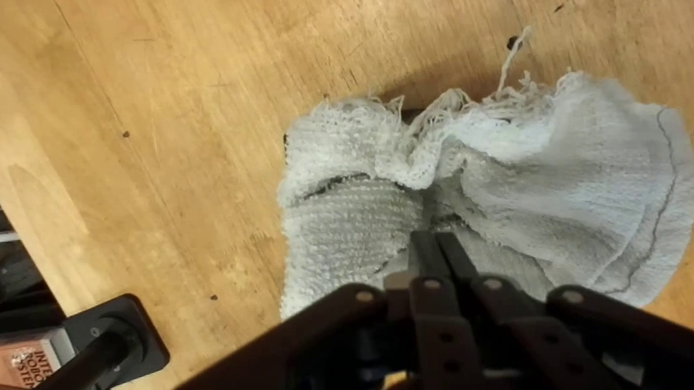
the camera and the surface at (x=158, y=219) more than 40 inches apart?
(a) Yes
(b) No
(b) No
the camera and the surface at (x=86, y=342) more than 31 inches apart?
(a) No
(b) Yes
(a) No
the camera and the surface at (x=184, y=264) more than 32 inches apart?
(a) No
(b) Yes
(a) No
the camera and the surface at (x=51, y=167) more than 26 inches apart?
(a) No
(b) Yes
(a) No
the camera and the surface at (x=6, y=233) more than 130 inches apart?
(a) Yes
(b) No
(b) No
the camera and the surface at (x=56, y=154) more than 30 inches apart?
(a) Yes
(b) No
(b) No
